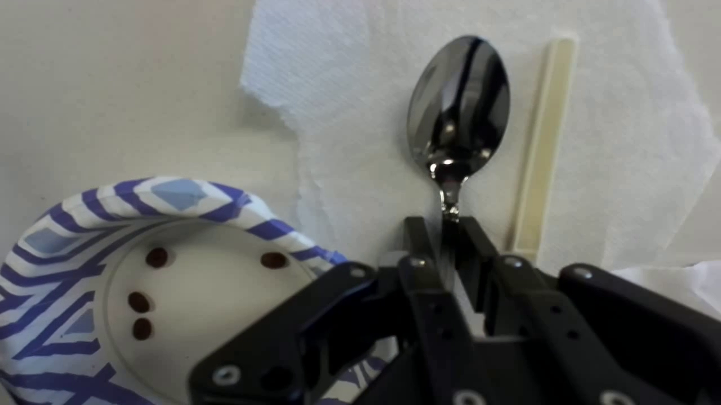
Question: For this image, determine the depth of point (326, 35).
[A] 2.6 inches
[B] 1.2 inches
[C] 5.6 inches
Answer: C

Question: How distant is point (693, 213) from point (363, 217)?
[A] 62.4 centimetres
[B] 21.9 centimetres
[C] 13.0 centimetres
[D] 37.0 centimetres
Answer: C

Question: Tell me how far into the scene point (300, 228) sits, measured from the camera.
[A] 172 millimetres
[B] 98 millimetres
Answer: A

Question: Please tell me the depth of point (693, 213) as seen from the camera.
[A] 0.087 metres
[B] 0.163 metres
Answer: B

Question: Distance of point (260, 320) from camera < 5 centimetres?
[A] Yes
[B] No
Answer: B

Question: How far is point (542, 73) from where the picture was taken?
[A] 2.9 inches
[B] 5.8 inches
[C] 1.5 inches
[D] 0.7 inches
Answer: B

